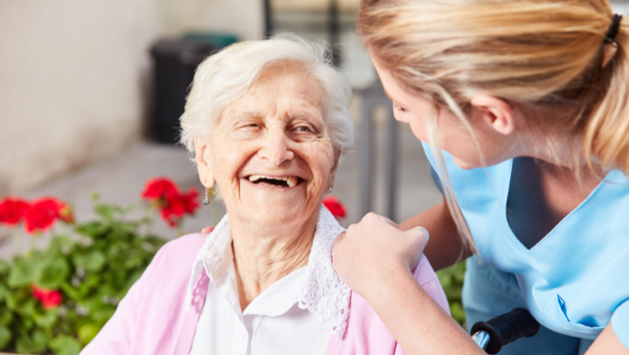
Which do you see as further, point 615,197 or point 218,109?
point 218,109

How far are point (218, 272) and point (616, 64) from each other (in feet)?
3.09

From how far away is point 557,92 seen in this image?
2.82ft

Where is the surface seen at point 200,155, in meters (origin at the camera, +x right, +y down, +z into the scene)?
(-0.28, -0.06, 1.39)

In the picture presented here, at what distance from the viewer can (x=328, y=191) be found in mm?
1393

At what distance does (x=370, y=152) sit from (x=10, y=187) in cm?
318

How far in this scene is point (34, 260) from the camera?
235 cm

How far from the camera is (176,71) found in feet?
22.5

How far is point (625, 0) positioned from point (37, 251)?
647 centimetres

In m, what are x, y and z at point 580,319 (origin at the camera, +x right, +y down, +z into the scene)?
(0.52, 0.28, 1.11)

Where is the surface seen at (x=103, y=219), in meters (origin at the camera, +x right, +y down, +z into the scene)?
(-0.94, 0.19, 2.51)

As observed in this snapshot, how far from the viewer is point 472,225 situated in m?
1.30

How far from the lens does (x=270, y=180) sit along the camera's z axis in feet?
4.16

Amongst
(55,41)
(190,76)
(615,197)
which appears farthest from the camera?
(190,76)

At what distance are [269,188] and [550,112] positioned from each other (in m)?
0.60

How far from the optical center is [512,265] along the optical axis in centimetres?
122

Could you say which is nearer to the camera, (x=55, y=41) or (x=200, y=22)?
(x=55, y=41)

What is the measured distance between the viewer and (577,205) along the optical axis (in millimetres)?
1104

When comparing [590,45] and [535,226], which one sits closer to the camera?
[590,45]

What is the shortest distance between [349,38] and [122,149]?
3.26m

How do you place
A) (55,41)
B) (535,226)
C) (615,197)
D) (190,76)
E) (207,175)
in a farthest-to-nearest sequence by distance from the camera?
1. (190,76)
2. (55,41)
3. (207,175)
4. (535,226)
5. (615,197)

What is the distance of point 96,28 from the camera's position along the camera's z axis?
6004 mm

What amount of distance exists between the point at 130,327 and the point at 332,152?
24.9 inches
